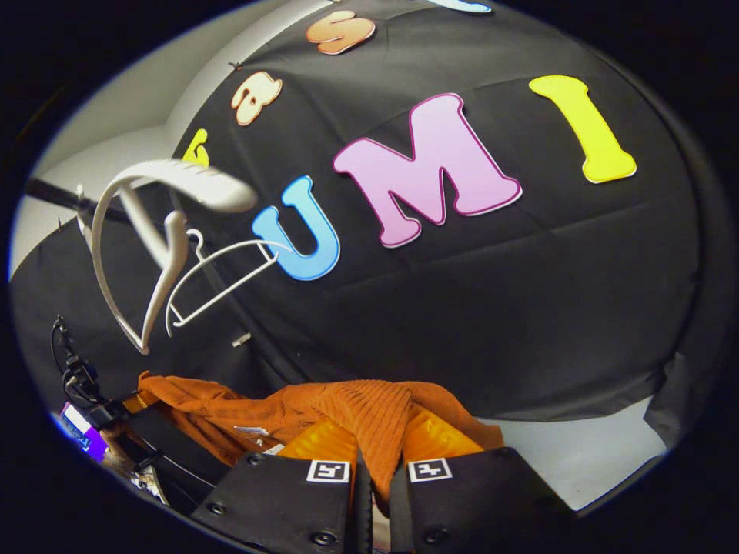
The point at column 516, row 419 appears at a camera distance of 27 in.
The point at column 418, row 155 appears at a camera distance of 17 in.
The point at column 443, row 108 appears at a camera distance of 14 in.
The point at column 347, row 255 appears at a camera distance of 25 in.
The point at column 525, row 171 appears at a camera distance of 14 in.
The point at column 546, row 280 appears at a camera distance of 17 in.
